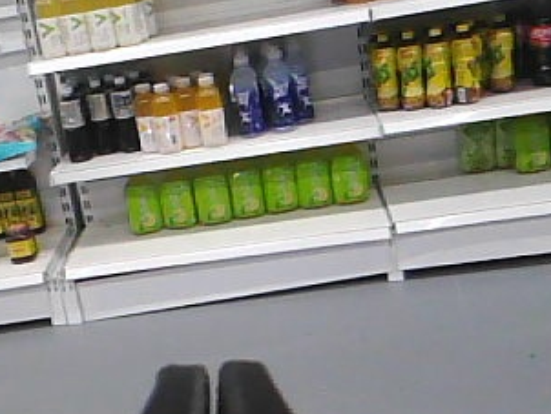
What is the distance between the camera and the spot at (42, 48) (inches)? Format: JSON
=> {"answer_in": 91.9}
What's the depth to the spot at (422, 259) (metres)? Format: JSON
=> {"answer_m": 2.412}
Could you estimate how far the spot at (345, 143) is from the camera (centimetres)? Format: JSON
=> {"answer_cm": 254.2}
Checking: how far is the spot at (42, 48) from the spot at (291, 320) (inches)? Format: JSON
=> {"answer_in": 37.7}
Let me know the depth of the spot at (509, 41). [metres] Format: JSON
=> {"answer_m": 2.425}
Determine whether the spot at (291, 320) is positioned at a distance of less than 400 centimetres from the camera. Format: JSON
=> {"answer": true}
